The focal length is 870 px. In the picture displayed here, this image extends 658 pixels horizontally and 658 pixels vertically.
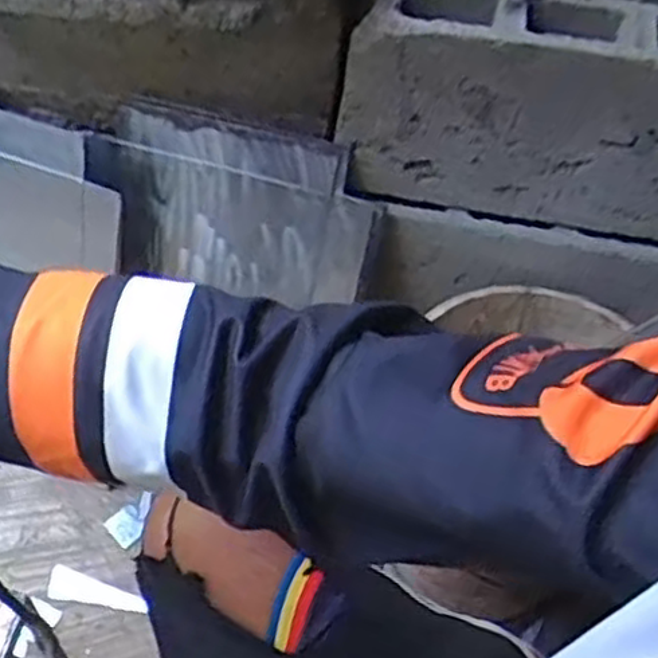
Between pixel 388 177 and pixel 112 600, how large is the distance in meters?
0.641

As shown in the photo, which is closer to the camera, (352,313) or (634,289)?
(352,313)

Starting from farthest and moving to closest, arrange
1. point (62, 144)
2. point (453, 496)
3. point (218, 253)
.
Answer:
point (218, 253) > point (62, 144) > point (453, 496)

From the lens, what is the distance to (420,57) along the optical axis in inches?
35.72

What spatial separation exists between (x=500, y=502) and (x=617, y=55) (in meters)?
0.715

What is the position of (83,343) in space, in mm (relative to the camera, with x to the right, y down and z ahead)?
(-105, 6, 367)

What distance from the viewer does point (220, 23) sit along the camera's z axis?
0.871 metres

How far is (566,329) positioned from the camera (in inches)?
42.63

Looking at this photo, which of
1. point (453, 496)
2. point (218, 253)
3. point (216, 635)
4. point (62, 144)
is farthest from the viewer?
point (218, 253)

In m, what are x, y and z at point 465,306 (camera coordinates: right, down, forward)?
(0.154, -0.021, 1.062)

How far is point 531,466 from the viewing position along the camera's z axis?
27.9 centimetres

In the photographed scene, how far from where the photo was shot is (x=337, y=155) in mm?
996

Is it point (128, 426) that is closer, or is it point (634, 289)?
point (128, 426)

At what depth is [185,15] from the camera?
0.860 m

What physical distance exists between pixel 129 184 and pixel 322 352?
759 mm

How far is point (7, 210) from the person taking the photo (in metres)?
1.072

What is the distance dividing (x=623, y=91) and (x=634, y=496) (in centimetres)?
73.4

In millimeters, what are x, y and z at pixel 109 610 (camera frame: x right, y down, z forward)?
(-292, 375, 1104)

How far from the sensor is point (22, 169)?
100.6 cm

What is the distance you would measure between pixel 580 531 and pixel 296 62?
2.626 ft

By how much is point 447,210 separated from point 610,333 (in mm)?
235

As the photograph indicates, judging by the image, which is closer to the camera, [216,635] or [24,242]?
[216,635]

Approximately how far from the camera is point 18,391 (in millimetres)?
364
